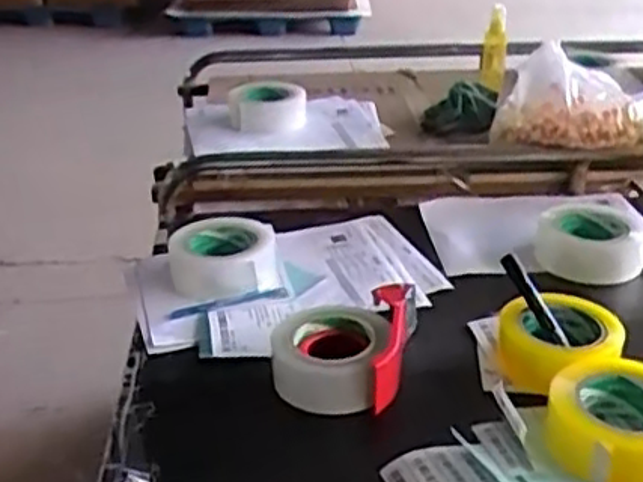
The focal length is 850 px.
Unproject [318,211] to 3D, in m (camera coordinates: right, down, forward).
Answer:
(-0.005, -0.044, 1.270)

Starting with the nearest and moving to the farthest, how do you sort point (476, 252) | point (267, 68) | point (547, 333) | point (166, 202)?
point (547, 333)
point (476, 252)
point (166, 202)
point (267, 68)

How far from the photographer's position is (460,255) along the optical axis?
108.1 cm

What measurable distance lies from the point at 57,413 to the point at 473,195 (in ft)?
4.29

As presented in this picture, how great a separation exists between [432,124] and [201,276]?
1.618ft

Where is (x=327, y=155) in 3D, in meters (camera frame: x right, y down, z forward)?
(0.008, -0.120, 1.210)

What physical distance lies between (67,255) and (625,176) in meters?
1.94

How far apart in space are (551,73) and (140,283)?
2.037ft

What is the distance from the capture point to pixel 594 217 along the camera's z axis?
3.517ft

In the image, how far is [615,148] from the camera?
1.16 metres

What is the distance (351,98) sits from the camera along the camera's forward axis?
4.627ft

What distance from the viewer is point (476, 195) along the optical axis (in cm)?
122.4

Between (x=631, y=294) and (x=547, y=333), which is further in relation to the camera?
(x=631, y=294)

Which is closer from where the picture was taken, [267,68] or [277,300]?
[277,300]

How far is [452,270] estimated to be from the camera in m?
1.05

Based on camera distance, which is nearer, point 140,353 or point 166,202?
point 140,353

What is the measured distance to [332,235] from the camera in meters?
1.08

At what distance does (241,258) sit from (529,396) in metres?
0.35

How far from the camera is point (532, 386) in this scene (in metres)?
0.82

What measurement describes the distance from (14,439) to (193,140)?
1.11 metres

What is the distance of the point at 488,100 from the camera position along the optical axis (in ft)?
4.41

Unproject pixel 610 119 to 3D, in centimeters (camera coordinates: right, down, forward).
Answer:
(38.2, -16.0, 114.2)

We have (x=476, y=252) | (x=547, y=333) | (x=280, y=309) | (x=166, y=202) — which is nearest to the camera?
(x=547, y=333)
